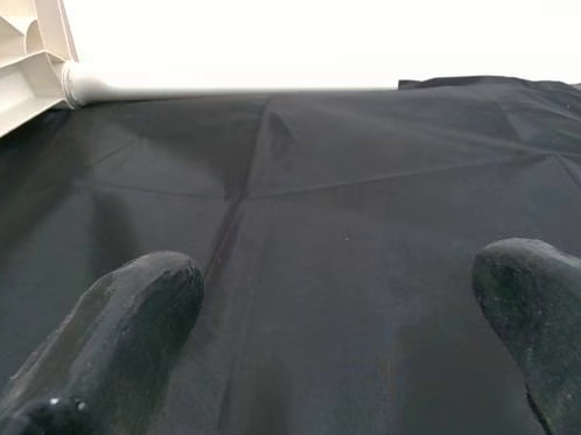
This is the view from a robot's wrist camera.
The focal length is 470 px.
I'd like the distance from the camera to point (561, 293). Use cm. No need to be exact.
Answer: It's 8 centimetres away.
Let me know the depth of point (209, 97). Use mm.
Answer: Roughly 516 millimetres from the viewpoint.
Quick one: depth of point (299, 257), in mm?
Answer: The camera is 222 millimetres from point (299, 257).
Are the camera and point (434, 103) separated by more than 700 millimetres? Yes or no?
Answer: no
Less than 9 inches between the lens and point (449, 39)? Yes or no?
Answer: no
